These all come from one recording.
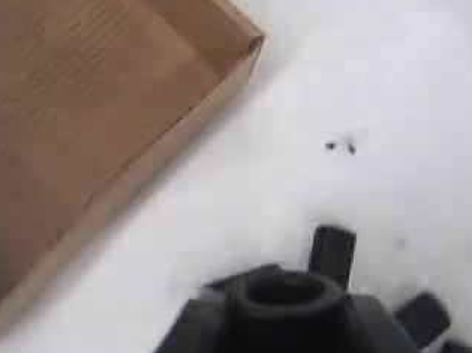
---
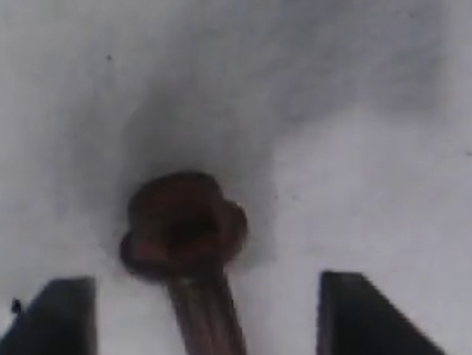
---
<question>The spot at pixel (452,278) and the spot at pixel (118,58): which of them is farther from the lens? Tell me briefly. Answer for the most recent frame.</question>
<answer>The spot at pixel (452,278), by depth.</answer>
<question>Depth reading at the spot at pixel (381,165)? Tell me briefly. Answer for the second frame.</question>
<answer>Close to 148 millimetres.</answer>
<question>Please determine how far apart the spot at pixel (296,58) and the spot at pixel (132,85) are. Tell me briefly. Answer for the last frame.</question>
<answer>My estimate is 27 millimetres.</answer>
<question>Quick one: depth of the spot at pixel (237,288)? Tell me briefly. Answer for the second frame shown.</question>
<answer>151 millimetres, roughly.</answer>
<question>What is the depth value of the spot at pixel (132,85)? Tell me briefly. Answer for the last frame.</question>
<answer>It's roughly 134 millimetres from the lens.</answer>
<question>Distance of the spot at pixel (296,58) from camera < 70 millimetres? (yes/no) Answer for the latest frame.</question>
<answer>No</answer>
